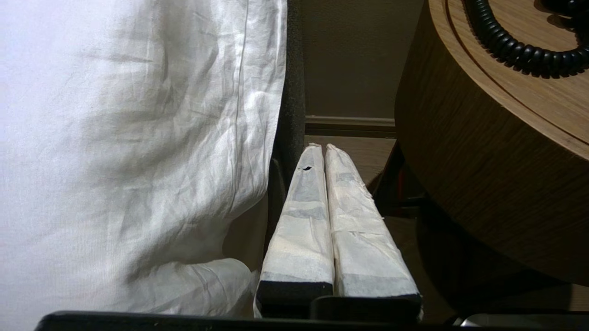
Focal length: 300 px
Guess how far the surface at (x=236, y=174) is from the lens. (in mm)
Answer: 222mm
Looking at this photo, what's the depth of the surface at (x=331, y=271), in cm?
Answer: 7.6cm
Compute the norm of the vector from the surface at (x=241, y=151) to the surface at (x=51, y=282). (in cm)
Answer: 13.6cm
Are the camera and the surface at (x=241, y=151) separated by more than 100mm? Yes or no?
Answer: Yes
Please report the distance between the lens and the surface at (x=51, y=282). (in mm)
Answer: 141mm
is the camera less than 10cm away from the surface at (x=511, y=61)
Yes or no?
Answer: No
